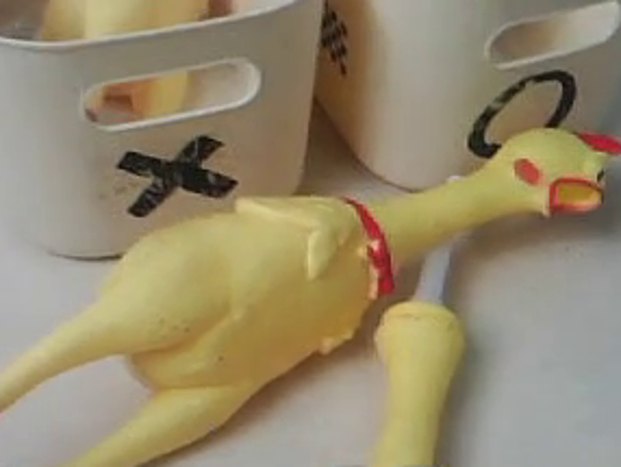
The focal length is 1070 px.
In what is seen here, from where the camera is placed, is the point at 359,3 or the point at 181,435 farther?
the point at 359,3

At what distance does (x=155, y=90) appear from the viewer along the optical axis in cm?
53.9

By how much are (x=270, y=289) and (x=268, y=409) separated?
0.067 m

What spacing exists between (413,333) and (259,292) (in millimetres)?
76

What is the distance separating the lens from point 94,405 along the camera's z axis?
492 millimetres

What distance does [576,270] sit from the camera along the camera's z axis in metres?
0.560

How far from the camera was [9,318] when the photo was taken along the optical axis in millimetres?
525

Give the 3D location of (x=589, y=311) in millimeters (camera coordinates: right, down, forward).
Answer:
(143, 40, 540)

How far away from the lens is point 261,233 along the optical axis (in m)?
0.463

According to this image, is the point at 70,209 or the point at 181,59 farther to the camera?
the point at 70,209

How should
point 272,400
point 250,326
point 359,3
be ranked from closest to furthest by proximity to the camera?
point 250,326 → point 272,400 → point 359,3

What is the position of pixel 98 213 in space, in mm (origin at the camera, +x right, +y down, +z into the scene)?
(-101, -9, 522)

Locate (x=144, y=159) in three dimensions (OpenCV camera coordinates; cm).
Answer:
(-7.7, -3.4, 50.2)

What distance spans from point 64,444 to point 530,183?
250mm

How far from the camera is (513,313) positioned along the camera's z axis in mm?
537

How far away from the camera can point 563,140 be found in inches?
21.08

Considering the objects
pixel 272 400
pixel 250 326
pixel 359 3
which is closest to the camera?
pixel 250 326

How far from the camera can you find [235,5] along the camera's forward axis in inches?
25.62

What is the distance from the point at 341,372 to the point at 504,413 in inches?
3.12

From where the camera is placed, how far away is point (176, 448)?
0.468 meters

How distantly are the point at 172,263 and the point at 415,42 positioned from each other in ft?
0.542

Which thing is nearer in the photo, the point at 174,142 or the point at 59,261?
the point at 174,142

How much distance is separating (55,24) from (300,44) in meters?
0.174
